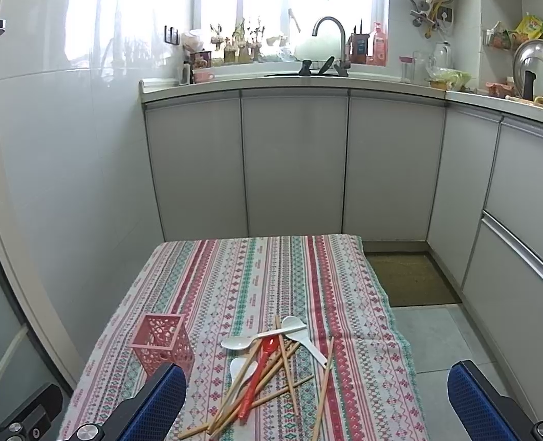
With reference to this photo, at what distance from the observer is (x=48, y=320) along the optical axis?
48.8 cm

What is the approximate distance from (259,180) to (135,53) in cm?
76.0

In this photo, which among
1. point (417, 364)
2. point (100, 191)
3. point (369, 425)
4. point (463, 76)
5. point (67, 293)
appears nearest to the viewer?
point (369, 425)

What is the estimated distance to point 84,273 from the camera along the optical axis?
0.812 m

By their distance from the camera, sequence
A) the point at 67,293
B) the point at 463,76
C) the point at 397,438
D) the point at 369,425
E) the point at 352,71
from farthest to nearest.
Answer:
1. the point at 352,71
2. the point at 463,76
3. the point at 67,293
4. the point at 369,425
5. the point at 397,438

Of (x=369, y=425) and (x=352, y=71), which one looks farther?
(x=352, y=71)

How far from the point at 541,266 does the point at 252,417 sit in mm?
752

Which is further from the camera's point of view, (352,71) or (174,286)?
(352,71)

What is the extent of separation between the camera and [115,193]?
1.015 meters

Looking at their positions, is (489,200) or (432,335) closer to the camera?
(489,200)

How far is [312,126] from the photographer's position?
3.899ft

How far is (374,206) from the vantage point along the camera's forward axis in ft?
4.298

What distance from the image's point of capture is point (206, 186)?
1319mm

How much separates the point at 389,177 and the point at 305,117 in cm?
42.5

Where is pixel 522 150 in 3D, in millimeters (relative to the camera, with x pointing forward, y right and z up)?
(646, 663, 227)

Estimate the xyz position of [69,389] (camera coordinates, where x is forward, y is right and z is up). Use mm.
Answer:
(502, -450, -325)

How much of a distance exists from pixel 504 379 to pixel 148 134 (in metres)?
1.603

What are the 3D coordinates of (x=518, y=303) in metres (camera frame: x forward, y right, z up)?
(0.652, 0.678, -0.205)

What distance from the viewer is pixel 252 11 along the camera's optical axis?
1.583 meters

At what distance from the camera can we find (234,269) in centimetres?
79.2

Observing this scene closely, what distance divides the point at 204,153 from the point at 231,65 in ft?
2.285

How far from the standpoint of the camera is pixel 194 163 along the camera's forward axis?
1.277 meters

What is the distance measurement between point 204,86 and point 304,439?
45.95 inches
